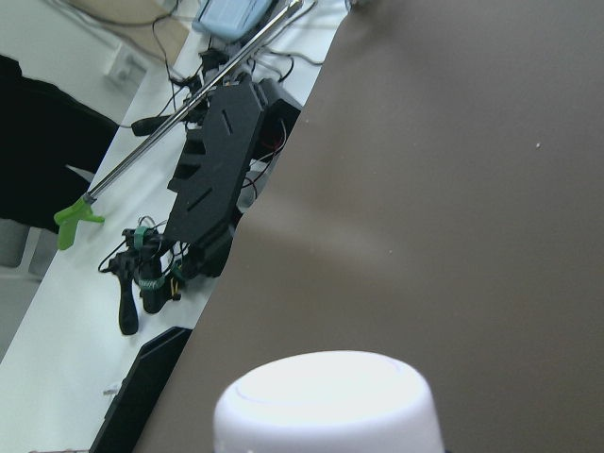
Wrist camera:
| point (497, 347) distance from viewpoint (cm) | 36.1 |
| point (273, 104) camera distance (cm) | 60.8 |
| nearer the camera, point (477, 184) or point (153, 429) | point (477, 184) |
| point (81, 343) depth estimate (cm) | 90.4 |
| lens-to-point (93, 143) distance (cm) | 128.6 |
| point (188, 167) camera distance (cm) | 65.9 |
